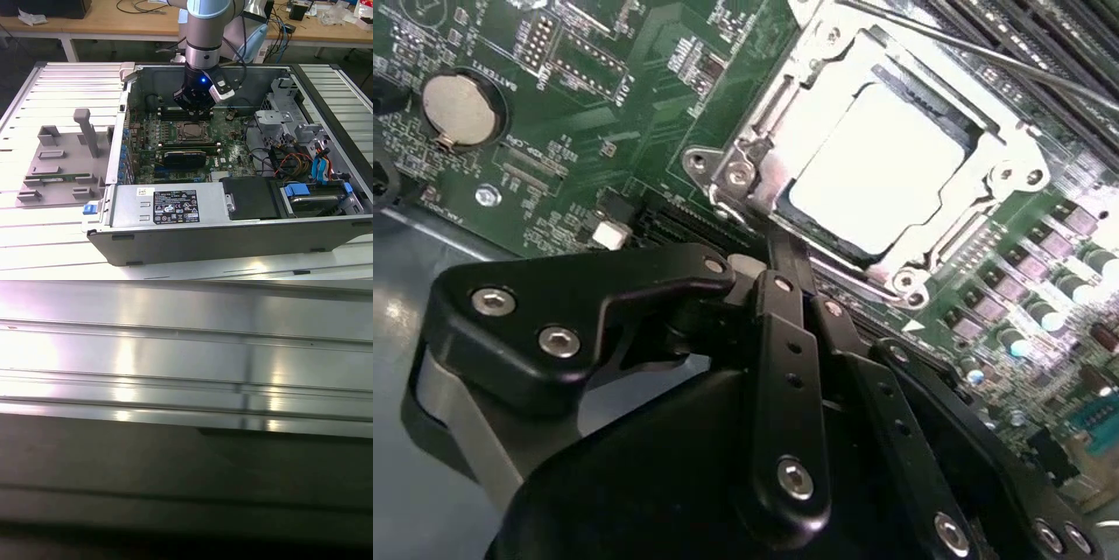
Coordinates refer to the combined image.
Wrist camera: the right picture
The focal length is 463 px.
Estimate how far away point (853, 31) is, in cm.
12.6
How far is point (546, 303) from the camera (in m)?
0.077
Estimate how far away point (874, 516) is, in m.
0.070
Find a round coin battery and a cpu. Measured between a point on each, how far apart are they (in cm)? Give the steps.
Round coin battery: at (459, 112), depth ≈ 13.3 cm
Cpu: at (880, 175), depth ≈ 14.2 cm
Offset across the image ≈ 12.6 cm
Depth offset = 14.2 − 13.3 = 0.9 cm
Straight-line distance = √(offset across the image² + depth offset²) = √(12.6² + 0.9²) = 12.6 cm
